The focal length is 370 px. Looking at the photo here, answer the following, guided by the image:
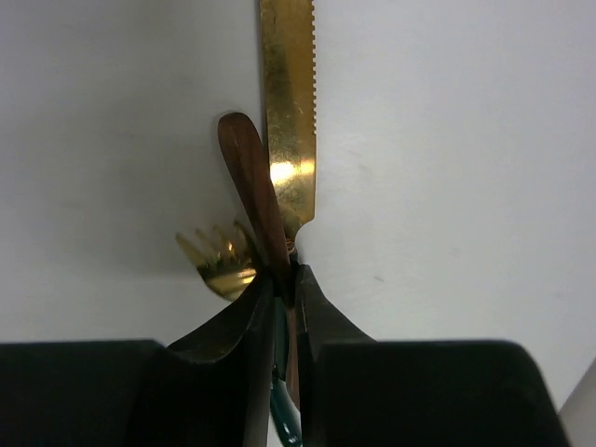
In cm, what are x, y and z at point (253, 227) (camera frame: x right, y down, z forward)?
(-1.6, 0.1, 13.1)

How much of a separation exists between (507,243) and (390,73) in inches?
4.27

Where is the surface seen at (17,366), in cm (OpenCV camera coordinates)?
(-2.5, 1.2, 3.2)

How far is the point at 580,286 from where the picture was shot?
0.690 feet

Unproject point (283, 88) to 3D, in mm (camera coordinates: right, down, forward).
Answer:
(-5, -41, 110)

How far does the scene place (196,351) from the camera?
0.068 meters

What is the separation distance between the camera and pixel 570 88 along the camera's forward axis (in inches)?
5.23

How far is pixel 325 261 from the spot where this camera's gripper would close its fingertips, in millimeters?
18

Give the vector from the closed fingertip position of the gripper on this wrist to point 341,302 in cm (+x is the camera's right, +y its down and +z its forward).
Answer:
(2.4, 1.6, 2.2)

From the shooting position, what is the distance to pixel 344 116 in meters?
0.121

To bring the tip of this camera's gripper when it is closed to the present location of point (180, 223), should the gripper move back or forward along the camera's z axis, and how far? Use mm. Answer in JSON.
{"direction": "back", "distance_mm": 19}

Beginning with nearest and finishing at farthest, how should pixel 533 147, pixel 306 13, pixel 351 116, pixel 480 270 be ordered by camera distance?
1. pixel 306 13
2. pixel 351 116
3. pixel 533 147
4. pixel 480 270

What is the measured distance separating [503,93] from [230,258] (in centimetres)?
11.6

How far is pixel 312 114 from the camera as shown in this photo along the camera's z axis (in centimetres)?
11.5

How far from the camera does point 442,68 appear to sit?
0.119 metres

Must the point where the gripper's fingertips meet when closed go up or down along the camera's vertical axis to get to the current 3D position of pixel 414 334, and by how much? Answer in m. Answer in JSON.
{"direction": "down", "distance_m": 0.040}

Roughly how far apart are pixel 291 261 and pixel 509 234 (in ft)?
0.349

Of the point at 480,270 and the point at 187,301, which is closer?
the point at 187,301

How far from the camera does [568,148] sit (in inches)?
5.87

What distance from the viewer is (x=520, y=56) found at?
123 mm

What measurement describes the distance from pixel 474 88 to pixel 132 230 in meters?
0.128

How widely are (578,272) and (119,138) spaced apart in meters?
0.235

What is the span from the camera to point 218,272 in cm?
14.4

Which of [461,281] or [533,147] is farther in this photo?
[461,281]

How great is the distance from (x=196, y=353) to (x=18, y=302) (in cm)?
11.0

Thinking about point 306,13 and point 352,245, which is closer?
point 306,13

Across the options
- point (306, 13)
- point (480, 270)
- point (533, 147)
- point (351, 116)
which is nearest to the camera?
point (306, 13)
